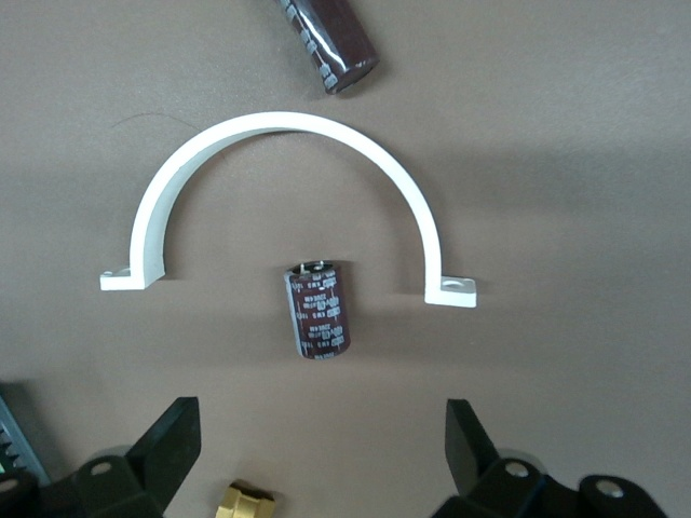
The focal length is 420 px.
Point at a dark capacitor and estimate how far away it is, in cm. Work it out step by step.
Location: (317, 313)
Opposite edges: (290, 314), (345, 306)
Size in the image = √((345 − 290)² + (314 − 306)²) = 56 px
Actual size ≈ 2.8 cm
Depth = focal length × actual size ÷ size in the image = 420 × 2.8 ÷ 56 = 21.0 cm
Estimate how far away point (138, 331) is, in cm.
25.3
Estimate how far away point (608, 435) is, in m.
0.253
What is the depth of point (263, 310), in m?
0.245
